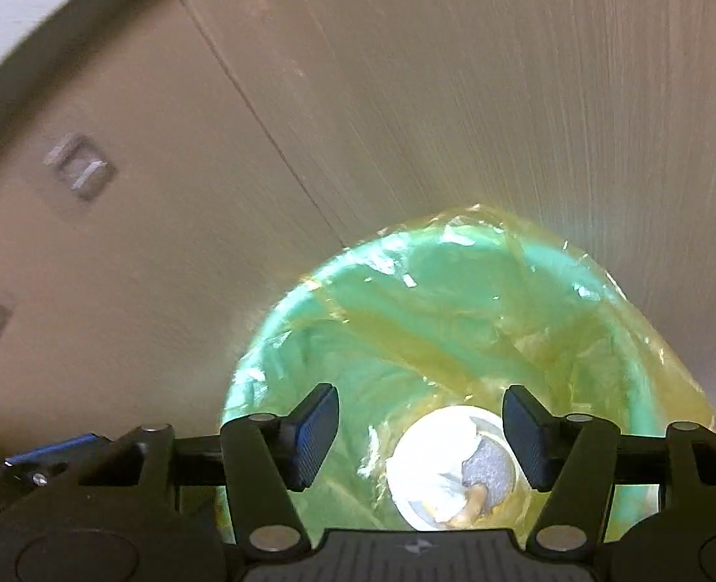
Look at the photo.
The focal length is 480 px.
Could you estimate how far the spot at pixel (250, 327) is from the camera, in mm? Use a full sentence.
The spot at pixel (250, 327) is at a depth of 432 millimetres.
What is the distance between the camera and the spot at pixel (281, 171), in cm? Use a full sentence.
The spot at pixel (281, 171) is at a depth of 39.0 centimetres.
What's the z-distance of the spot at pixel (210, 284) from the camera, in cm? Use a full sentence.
In camera coordinates, the spot at pixel (210, 284) has a depth of 38.0 centimetres.
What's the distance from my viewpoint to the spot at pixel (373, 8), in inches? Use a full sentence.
The spot at pixel (373, 8) lies at roughly 10.6 inches from the camera.
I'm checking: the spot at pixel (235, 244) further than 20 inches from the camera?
No.
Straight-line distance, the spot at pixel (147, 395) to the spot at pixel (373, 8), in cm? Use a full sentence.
Between the spot at pixel (147, 395) and the spot at pixel (373, 8), the distance is 32.9 centimetres.
